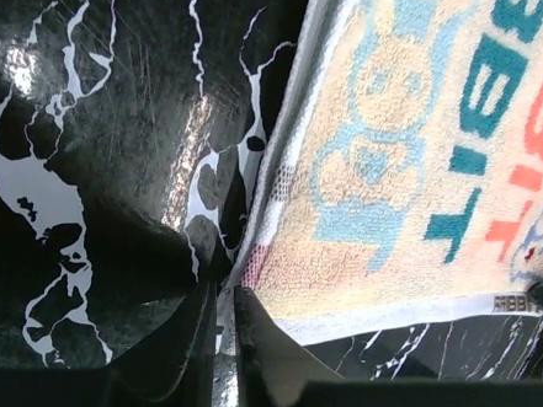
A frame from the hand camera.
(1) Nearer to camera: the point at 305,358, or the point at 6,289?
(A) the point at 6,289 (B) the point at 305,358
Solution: (B)
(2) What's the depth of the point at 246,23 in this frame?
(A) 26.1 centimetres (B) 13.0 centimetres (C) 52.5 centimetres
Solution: (B)
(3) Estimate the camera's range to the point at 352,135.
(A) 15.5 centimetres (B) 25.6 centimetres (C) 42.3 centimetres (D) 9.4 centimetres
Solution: (A)
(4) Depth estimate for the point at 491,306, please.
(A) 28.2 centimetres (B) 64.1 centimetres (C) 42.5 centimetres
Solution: (A)
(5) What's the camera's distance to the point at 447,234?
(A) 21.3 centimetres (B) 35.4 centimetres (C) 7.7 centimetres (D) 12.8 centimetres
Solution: (A)
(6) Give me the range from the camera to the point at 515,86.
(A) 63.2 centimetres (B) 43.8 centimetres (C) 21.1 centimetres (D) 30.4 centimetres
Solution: (C)
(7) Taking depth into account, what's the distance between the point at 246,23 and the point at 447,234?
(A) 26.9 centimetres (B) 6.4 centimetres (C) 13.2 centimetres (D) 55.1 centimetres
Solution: (C)
